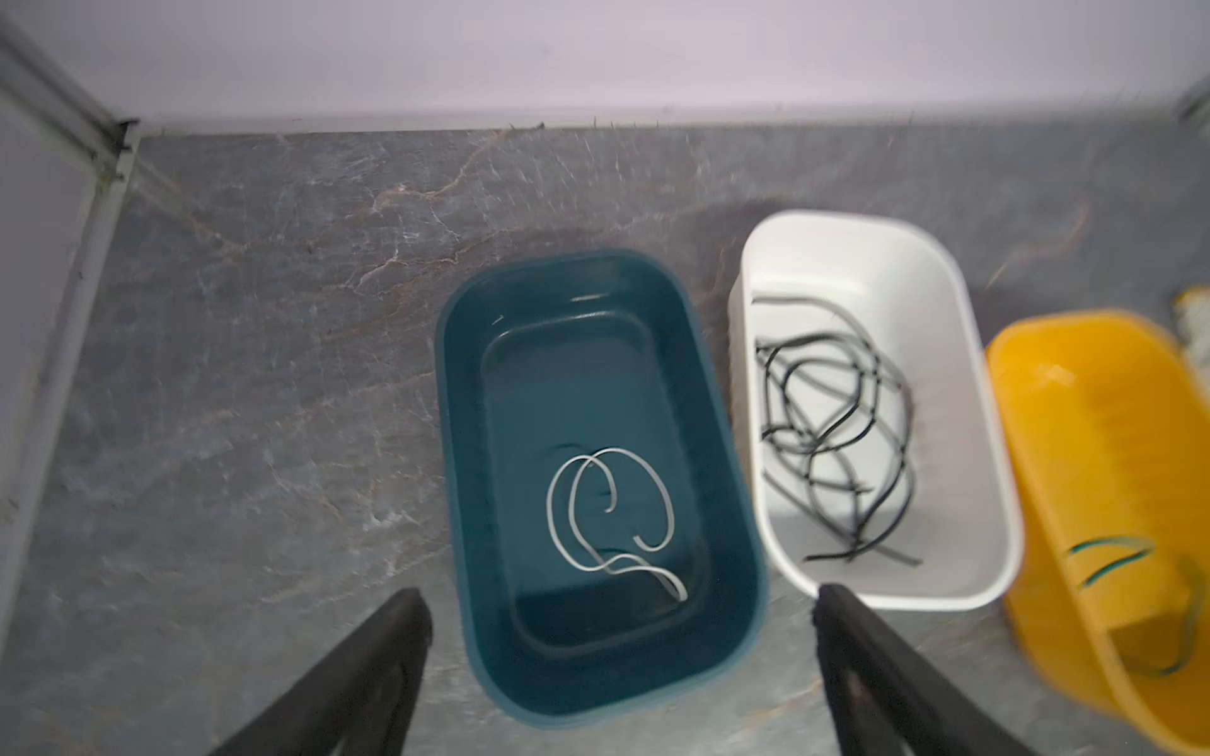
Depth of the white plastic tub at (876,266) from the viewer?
Roughly 344 millimeters
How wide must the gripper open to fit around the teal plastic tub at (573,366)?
Roughly 164 millimeters
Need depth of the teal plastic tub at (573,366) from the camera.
Roughly 326 millimeters
